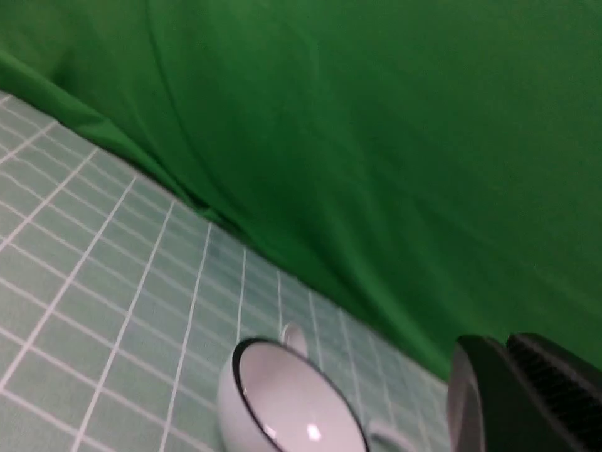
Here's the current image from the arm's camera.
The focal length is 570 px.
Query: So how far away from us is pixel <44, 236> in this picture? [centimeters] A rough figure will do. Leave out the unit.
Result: 42
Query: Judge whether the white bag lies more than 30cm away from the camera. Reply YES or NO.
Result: no white bag visible
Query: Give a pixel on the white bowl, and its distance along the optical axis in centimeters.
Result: <283, 402>, 41cm
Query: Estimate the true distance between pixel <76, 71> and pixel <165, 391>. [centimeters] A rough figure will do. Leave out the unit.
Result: 38
